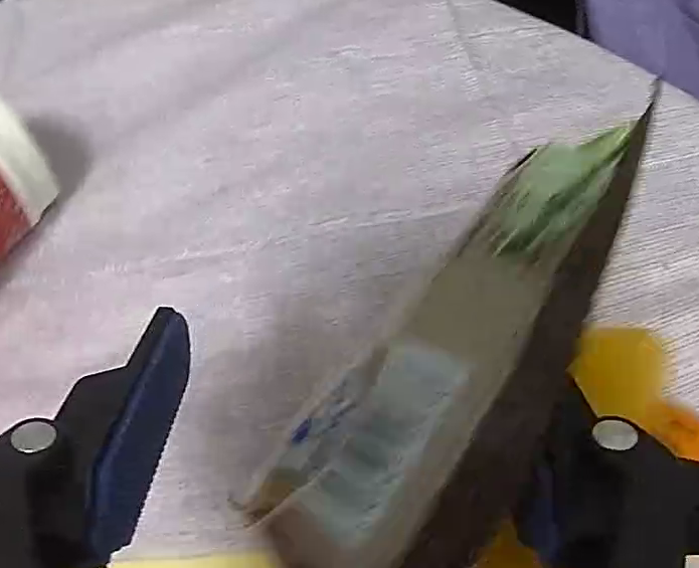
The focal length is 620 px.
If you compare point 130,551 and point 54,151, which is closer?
point 130,551

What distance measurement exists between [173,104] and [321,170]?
0.267ft

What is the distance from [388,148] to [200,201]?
0.079 m

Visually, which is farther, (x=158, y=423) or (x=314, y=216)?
(x=314, y=216)

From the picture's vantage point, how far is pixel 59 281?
225 millimetres

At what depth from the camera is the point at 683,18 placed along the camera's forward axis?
14.72 inches

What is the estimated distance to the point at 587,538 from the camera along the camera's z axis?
0.072m

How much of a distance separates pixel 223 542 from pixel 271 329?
0.247 feet

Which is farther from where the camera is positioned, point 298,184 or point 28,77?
point 28,77

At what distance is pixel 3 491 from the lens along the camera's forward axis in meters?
0.068

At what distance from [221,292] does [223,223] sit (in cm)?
3.0

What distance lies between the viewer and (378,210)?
233mm

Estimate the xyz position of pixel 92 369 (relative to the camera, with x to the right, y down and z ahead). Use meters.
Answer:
(-0.091, 0.034, 0.208)

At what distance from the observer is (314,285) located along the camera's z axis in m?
0.220

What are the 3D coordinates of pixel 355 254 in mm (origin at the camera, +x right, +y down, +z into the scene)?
(2, -11, 225)

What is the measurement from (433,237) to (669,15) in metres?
0.303

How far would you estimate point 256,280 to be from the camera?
0.222 meters

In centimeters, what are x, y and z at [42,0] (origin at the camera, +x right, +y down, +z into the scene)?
(-19.2, -16.9, 32.0)

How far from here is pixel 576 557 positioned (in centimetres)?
7.3

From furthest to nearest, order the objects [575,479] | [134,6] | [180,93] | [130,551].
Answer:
1. [134,6]
2. [180,93]
3. [130,551]
4. [575,479]

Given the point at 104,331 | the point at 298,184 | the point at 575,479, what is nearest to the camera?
the point at 575,479

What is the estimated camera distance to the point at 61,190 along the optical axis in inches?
9.71

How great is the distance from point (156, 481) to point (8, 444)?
4.79 inches
